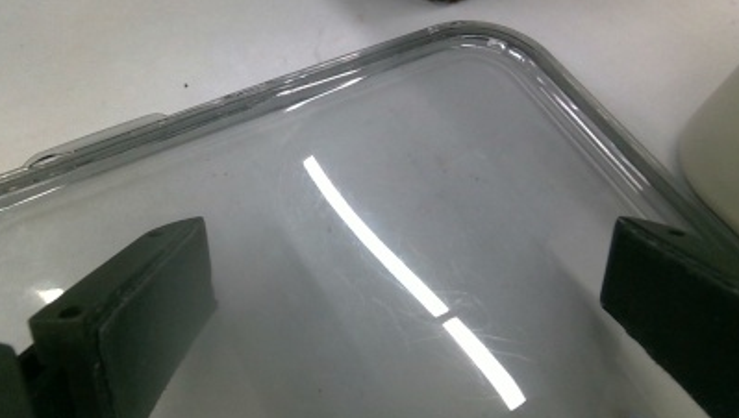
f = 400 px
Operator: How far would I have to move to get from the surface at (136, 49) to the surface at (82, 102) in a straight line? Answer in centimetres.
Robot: Approx. 2.9 centimetres
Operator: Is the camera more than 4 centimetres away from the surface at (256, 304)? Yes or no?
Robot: Yes
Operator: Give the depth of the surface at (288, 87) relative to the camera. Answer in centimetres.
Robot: Approx. 13.5 centimetres
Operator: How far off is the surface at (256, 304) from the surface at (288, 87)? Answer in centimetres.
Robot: Approx. 7.3 centimetres
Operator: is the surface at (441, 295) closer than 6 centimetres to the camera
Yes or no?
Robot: No
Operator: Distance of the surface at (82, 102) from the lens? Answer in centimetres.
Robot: Approx. 13.7 centimetres
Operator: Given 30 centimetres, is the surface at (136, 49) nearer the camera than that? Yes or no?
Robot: Yes
